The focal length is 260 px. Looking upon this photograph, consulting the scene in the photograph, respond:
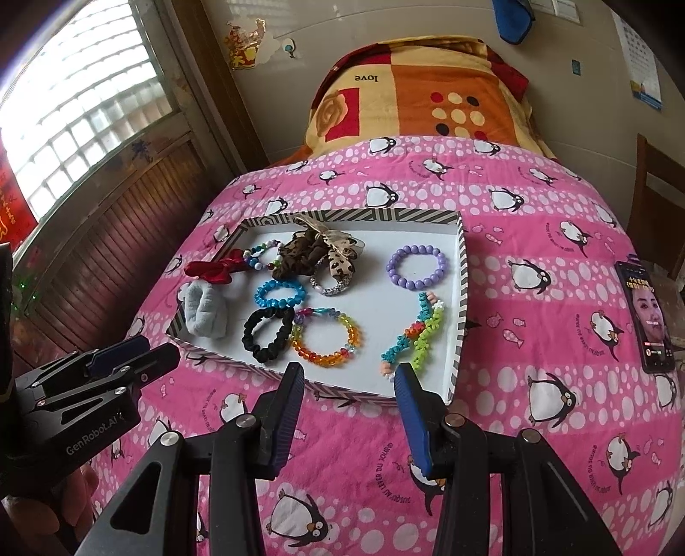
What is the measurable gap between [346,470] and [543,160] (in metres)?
0.566

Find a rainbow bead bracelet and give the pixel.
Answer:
[325,337]

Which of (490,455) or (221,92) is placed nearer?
(490,455)

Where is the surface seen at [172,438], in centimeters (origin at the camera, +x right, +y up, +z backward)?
(-5.5, -4.3, -6.3)

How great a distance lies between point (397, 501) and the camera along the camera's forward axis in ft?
0.519

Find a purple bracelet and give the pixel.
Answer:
(417,265)

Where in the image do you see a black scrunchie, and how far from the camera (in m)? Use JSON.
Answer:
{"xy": [268, 334], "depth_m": 0.285}

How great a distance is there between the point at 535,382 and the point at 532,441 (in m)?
0.166

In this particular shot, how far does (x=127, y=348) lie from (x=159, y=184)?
581 mm

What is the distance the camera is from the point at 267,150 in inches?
31.48

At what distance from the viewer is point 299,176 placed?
488 millimetres

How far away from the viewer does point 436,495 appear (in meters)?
0.154

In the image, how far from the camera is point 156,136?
44.0 cm

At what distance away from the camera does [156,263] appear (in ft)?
1.819

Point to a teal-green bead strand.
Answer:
(413, 336)

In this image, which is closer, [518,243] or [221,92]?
[518,243]

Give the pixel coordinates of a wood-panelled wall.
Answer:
[107, 223]

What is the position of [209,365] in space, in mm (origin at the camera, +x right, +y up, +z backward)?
(-162, -74, -280)

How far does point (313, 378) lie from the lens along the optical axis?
0.241 m

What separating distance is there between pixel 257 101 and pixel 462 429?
3.129ft

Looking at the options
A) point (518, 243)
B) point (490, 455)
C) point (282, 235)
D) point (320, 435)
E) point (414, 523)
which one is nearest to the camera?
point (490, 455)

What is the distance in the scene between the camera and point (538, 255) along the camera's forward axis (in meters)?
0.258

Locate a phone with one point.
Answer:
(648,316)
